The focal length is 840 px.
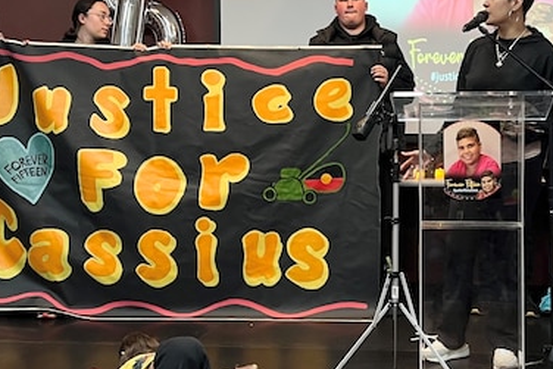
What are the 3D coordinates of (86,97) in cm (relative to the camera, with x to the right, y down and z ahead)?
(-86, -40, 397)

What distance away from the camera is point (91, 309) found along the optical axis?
3.98 metres

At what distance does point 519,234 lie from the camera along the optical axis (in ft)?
8.63

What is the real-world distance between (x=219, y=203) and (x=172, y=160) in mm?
292

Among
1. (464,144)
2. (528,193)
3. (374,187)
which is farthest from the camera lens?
(374,187)

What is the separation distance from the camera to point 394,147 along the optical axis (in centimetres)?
275

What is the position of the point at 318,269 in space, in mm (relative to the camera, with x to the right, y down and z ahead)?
(194, 386, 3846)

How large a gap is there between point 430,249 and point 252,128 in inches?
55.8

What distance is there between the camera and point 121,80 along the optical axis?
156 inches

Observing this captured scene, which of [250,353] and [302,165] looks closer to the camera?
[250,353]

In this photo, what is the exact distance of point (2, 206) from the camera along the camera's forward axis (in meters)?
4.04

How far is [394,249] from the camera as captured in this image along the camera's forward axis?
8.56 ft

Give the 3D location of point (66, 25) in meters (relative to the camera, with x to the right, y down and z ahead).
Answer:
(-1.26, -0.97, 5.27)

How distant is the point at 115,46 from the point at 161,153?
2.00 ft

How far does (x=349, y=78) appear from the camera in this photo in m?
3.81

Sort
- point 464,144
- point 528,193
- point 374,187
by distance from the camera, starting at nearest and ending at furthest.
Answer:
point 464,144 < point 528,193 < point 374,187

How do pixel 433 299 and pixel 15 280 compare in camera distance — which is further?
pixel 15 280

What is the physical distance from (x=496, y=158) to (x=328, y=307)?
1418 millimetres

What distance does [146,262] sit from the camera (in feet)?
13.0

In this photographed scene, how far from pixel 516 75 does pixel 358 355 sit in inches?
48.1

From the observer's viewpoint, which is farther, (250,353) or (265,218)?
(265,218)

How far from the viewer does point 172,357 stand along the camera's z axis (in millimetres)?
2632

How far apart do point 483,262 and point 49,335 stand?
192cm
